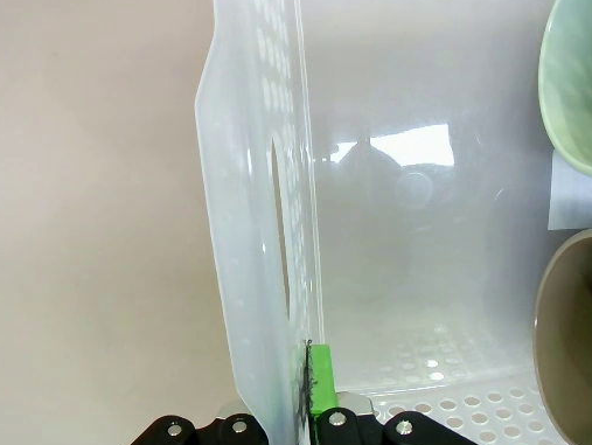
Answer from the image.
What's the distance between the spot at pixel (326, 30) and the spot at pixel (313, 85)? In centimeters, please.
Roughly 2.8 centimeters.

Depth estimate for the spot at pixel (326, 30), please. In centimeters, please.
Roughly 19.0 centimeters.

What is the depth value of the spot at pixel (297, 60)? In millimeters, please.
Roughly 194 millimeters.

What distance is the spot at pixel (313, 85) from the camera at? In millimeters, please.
Roughly 198 millimeters.

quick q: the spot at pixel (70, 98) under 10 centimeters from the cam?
Nope.

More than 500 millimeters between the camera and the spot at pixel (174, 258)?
Nope.

